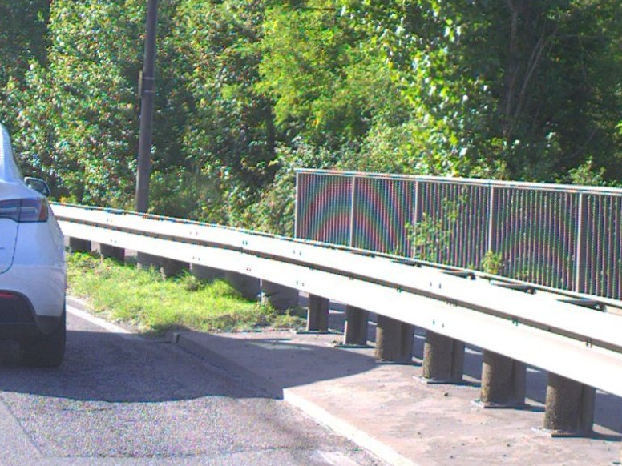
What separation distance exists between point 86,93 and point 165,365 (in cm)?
3566

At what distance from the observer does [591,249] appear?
73.1 ft

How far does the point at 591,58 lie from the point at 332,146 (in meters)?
4.68

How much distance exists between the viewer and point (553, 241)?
2328 centimetres

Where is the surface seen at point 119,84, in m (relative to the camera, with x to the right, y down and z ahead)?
(-3.65, -2.82, 52.42)

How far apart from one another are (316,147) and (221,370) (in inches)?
785

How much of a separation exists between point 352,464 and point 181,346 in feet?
22.1

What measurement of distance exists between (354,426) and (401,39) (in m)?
19.5

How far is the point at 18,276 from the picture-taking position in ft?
53.9

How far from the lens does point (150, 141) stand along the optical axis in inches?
2069

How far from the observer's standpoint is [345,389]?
1537cm

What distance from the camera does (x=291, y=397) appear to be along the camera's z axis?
15535mm

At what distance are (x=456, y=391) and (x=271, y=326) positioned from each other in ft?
16.8

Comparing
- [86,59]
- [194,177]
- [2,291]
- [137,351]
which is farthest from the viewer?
[86,59]

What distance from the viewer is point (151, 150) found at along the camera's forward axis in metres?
52.4

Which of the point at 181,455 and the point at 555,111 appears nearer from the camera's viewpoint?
the point at 181,455

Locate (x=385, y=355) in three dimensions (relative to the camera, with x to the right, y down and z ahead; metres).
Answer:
(0.47, 0.77, 17.35)

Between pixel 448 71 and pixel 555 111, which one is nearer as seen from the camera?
pixel 448 71

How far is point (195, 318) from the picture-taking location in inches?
790

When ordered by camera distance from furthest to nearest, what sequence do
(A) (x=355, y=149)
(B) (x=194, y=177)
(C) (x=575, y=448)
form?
(B) (x=194, y=177), (A) (x=355, y=149), (C) (x=575, y=448)

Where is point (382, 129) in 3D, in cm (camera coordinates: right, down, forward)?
(91, -131, 3519)

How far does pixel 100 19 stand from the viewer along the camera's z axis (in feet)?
173

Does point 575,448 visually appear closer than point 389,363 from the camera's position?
Yes
